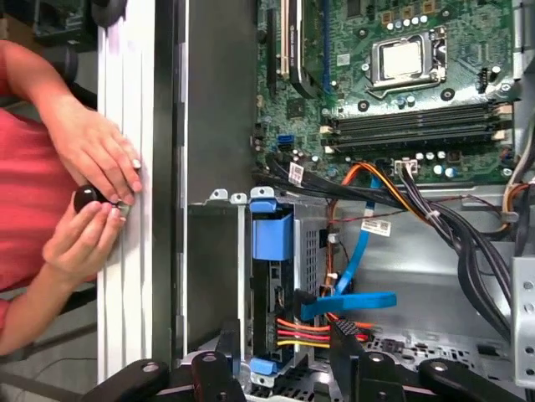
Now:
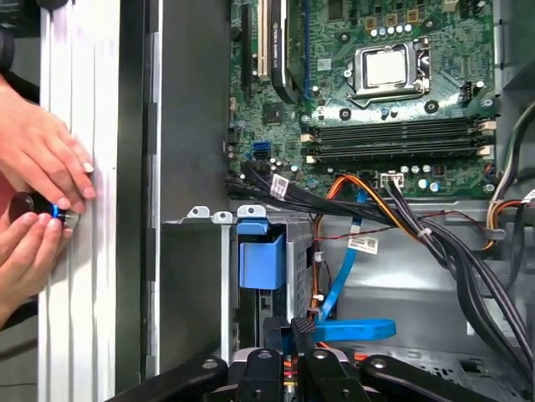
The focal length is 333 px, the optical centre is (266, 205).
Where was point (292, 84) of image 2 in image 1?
[310, 80]
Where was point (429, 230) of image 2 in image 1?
[437, 212]
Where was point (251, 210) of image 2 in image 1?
[262, 191]
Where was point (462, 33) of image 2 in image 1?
[479, 19]
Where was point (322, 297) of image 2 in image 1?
[336, 276]
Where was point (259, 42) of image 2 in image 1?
[282, 43]
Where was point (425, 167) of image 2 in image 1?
[440, 154]
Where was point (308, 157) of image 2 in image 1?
[327, 148]
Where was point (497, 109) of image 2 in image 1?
[517, 93]
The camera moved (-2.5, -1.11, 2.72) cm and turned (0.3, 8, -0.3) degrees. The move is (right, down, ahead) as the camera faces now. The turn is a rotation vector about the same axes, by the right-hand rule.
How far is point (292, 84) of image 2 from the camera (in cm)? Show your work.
In image 1: (310, 80)
Lens distortion: small
With the camera's turn undone = (310, 80) rotated by (-0.3, -8, 0.3) degrees = (264, 83)
Disparity in x = 264 − 292 = -28 px
Pixels from centre = 264 − 266 = -2 px
Depth = (focal length × move right − pixels from centre × move ahead) ÷ disparity = (333 × (-2.5) − (-2) × 2.72) ÷ (-28) = (-832.5 − (-5.44)) ÷ (-28) = -827.06 ÷ (-28) = 29.5 cm
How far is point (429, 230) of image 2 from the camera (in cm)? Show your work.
In image 1: (437, 212)
Lens distortion: small
With the camera's turn undone = (437, 212) rotated by (-0.3, -8, 0.3) degrees = (382, 214)
Disparity in x = 382 − 429 = -47 px
Pixels from centre = 382 − 266 = 116 px
Depth = (focal length × move right − pixels from centre × move ahead) ÷ disparity = (333 × (-2.5) − 116 × 2.72) ÷ (-47) = (-832.5 − 315.52) ÷ (-47) = -1148.02 ÷ (-47) = 24.4 cm
